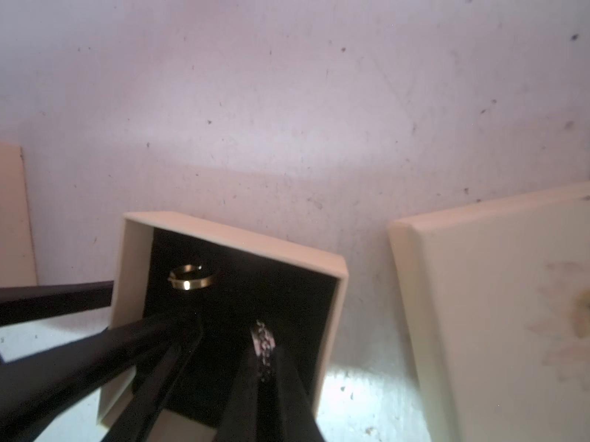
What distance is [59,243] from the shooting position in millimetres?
129

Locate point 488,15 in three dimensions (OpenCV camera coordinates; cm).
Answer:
(8.3, -8.3, 11.8)

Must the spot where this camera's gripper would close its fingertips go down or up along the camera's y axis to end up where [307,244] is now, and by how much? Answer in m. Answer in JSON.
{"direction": "up", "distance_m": 0.040}

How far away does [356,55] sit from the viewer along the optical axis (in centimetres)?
12.0

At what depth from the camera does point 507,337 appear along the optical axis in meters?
0.084

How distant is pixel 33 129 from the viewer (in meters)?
0.129

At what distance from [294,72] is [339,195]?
0.060 m

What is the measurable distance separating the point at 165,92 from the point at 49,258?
4.48 inches

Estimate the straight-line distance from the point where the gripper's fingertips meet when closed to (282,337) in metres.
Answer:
0.012

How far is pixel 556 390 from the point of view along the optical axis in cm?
8.4

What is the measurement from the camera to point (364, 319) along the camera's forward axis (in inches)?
4.79

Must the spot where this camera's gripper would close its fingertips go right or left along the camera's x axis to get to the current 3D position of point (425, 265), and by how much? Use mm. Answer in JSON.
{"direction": "right", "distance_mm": 52}

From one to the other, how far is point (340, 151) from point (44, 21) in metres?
0.186

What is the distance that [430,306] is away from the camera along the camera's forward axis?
3.40 inches

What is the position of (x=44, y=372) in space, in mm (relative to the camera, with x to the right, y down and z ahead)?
(-66, 38, 58)

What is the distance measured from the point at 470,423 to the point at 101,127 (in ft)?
0.657

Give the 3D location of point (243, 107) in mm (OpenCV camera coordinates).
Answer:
(-26, -54, 123)

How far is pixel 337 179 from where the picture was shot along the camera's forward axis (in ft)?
0.396

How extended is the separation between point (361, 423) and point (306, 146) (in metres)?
0.126

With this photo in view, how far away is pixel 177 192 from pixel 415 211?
0.117 meters

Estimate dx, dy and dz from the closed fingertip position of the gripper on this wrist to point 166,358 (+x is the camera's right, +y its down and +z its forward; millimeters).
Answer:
(-43, 3, 2)

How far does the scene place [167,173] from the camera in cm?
12.5
